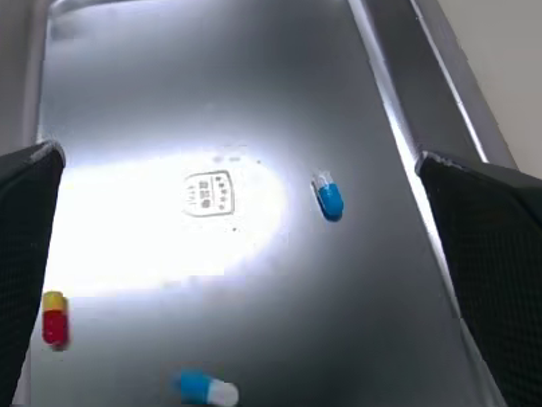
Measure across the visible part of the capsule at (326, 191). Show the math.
Physical span ≈ 2.1 cm
Edge pixels: (319, 172), (338, 219)
Span in the image = √((338 - 319)² + (219 - 172)²) = 51 px
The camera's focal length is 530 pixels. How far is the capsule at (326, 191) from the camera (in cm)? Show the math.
Depth = focal length × physical span / span in the image = 530 × 2.1 / 51 = 21.8 cm
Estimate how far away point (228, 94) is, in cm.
24.0
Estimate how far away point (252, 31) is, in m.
0.261
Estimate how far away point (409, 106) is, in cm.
22.9
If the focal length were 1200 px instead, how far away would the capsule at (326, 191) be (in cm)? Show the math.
Depth = focal length × physical span / span in the image = 1200 × 2.1 / 51 = 49.4 cm
